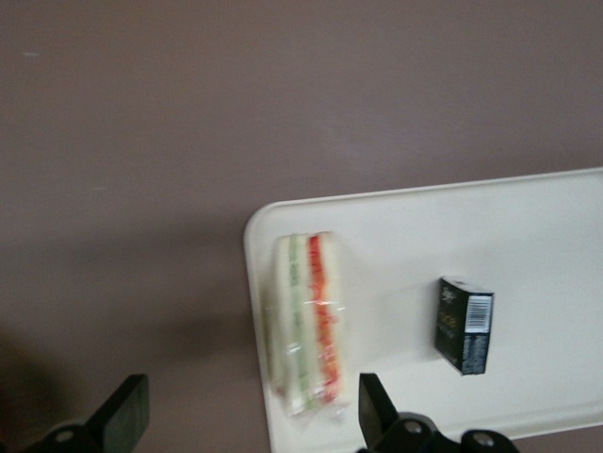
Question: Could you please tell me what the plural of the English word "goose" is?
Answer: Geese

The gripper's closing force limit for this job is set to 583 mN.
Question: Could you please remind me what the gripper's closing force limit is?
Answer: 583 mN

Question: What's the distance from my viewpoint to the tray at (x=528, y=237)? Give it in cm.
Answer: 35.2 centimeters.

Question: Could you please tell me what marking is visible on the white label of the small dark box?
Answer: The white label has a barcode printed on it.

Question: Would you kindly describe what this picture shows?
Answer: A white tray on a brownish surface holds a plastic-wrapped item with red and green stripes and a small dark box, with black gripper fingers at the bottom edge.

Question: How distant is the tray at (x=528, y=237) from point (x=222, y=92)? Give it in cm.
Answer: 31.6 centimeters.

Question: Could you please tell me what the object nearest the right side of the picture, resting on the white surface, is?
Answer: It is a small dark box, apparently a product package.

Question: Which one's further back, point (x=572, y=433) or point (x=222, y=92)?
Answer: Point (x=572, y=433).

